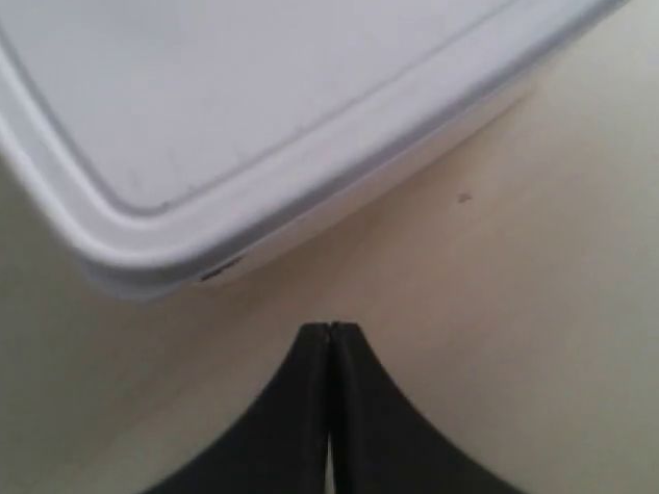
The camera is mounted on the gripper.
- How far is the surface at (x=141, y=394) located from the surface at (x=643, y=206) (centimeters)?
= 18.1
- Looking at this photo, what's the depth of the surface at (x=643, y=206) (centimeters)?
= 18.0
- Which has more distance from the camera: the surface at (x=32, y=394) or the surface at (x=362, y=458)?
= surface at (x=32, y=394)
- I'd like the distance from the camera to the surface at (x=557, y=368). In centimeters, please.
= 16.9
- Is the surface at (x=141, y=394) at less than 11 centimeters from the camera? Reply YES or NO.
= NO
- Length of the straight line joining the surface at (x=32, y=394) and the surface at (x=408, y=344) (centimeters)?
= 12.2
